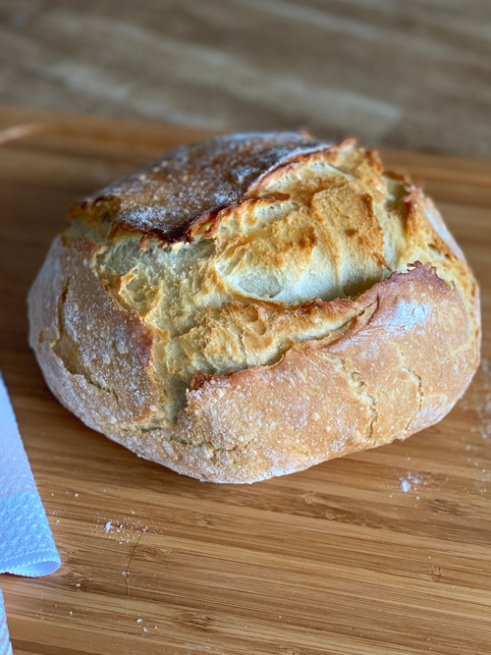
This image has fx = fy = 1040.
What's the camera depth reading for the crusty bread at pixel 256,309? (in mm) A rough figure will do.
It's roughly 499 mm from the lens.
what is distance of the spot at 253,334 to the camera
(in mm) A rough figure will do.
497 mm or so.
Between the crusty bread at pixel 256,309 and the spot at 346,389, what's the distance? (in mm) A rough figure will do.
They're about 57 mm apart.
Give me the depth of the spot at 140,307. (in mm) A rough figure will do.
514 mm from the camera.
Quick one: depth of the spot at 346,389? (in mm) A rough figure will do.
Its depth is about 500 mm.
